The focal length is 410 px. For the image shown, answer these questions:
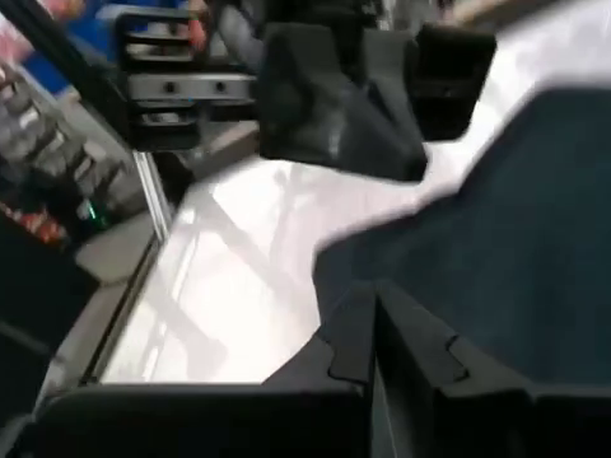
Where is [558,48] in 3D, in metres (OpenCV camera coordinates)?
(0.283, -0.202, 0.442)

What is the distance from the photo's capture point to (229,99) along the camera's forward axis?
194 mm

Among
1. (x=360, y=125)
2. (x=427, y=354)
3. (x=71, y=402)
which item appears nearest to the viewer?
(x=71, y=402)

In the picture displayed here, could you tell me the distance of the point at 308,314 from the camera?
0.352 m

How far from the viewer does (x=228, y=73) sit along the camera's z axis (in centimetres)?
18.9

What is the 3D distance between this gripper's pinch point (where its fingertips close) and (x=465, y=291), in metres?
0.171

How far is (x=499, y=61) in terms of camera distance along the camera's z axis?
488 mm

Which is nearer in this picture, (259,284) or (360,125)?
(360,125)

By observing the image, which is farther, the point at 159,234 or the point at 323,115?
the point at 159,234

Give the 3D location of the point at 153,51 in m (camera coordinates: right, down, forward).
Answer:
(-0.063, -0.075, 0.177)

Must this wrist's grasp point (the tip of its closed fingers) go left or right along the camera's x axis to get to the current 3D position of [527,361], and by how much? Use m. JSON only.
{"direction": "right", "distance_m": 0.099}

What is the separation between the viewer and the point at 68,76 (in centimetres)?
59.6

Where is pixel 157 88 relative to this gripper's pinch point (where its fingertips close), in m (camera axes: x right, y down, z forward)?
(-0.080, -0.079, 0.071)

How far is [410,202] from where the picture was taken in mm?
387

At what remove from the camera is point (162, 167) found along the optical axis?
696mm

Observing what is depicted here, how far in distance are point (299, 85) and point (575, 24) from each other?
0.458m

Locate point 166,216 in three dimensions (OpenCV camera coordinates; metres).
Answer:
(-0.216, -0.019, 0.659)

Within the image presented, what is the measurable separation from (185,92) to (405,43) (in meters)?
0.104

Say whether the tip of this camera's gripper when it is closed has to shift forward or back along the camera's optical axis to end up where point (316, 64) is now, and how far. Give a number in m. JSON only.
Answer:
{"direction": "forward", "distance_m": 0.064}

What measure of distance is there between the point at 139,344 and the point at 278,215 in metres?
0.212

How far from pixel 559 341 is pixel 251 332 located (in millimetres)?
251

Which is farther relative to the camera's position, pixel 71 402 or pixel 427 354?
pixel 427 354

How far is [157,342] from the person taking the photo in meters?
0.449

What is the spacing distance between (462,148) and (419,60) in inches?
8.43

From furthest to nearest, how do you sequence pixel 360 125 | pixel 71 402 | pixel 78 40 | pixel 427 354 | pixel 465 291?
1. pixel 78 40
2. pixel 465 291
3. pixel 360 125
4. pixel 427 354
5. pixel 71 402

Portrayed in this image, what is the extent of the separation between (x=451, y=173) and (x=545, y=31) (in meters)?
0.265

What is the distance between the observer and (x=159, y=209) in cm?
65.5
